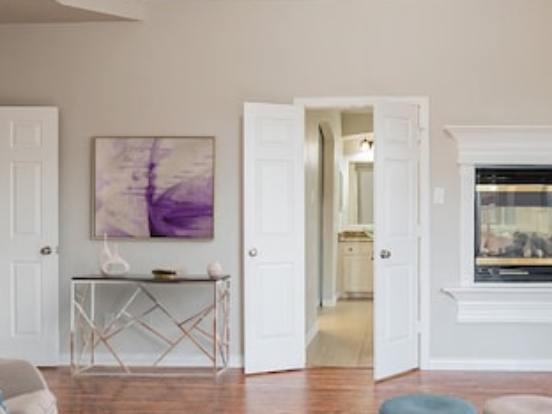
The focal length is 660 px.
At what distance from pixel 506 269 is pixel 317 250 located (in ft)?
9.55

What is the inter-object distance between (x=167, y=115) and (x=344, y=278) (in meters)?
4.37

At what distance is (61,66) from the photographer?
549 centimetres

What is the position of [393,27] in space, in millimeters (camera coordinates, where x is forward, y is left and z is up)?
(4957, -906, 1382)

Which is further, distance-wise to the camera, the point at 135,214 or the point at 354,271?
the point at 354,271

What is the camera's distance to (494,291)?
4.79m

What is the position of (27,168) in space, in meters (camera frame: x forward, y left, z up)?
(5.41, 1.88, 0.30)

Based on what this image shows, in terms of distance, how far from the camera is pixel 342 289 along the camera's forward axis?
8.99 meters

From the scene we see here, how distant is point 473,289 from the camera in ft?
15.8

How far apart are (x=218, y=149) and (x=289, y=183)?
0.62 m

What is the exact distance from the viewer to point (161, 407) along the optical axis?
433 centimetres

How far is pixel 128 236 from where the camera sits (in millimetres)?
5375

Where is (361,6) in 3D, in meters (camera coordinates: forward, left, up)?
(4.99, -0.66, 1.54)

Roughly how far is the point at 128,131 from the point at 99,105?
308mm

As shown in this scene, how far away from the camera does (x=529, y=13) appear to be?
475 cm

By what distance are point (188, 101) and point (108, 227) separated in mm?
1159

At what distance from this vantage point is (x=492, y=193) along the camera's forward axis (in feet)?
16.0

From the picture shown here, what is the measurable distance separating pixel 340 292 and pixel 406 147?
4.47 meters

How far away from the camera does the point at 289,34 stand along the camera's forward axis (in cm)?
513

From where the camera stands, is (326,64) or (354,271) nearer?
(326,64)
